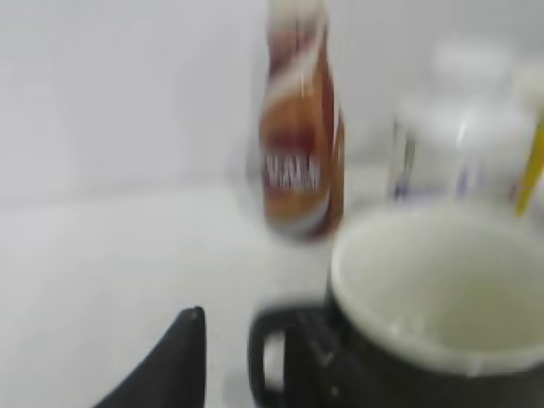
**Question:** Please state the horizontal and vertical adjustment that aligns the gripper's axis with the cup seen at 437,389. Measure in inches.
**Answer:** 2.2 inches right; 0.8 inches down

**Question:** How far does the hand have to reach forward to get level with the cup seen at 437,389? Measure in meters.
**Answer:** 0.013 meters

